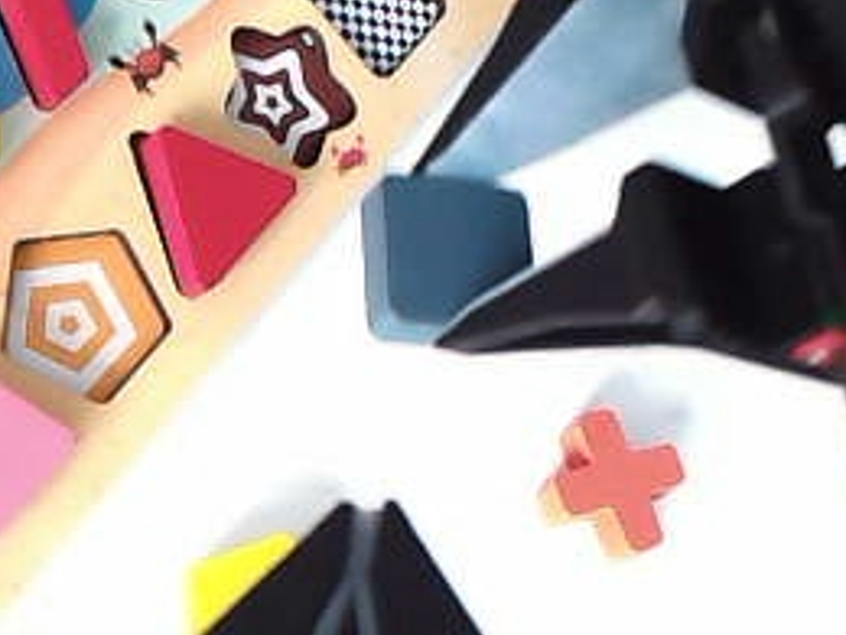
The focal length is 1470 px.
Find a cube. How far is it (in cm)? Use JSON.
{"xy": [450, 249], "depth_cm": 23.8}
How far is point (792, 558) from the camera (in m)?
0.388
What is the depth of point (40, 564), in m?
0.292
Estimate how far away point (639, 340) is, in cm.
20.5
